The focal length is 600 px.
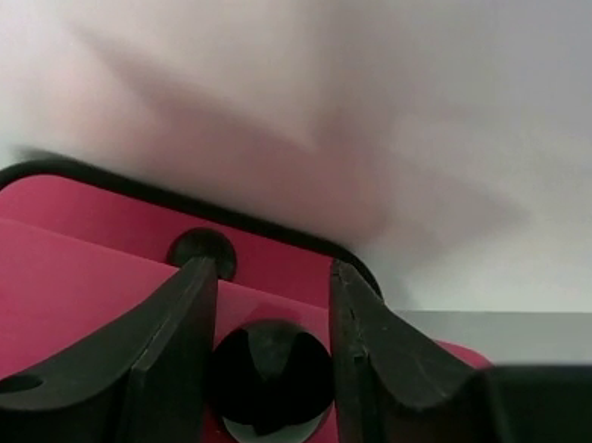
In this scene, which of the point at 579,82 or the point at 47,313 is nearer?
the point at 47,313

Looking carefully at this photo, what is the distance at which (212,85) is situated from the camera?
19.6 centimetres

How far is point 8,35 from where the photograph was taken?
0.189 meters

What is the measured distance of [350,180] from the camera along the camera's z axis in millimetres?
240

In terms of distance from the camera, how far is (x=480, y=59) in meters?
0.163

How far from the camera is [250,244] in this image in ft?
0.924

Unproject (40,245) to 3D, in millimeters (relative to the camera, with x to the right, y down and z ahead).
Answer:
(-63, 6, 147)

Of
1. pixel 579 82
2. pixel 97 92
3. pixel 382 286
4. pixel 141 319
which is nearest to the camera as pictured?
pixel 141 319

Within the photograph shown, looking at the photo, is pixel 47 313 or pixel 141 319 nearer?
pixel 141 319

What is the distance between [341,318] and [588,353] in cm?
34.3

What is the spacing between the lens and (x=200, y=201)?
283 millimetres

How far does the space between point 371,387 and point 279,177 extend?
0.572ft

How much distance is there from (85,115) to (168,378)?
0.157 metres

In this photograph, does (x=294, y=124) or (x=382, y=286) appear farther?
(x=382, y=286)

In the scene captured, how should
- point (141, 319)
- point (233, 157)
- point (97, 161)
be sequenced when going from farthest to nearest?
point (97, 161), point (233, 157), point (141, 319)

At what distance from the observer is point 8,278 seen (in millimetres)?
141

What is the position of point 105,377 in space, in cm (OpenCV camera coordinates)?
(-2.5, 2.1, 7.9)

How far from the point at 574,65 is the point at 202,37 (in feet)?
0.345

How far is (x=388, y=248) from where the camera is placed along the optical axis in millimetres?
297

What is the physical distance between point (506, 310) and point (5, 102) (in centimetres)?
28.7

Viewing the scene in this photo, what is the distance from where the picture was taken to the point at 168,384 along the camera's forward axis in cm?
10.0

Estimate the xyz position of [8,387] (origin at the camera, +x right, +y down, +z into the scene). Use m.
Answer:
(-0.036, 0.021, 0.074)

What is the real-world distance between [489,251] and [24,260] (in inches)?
8.20
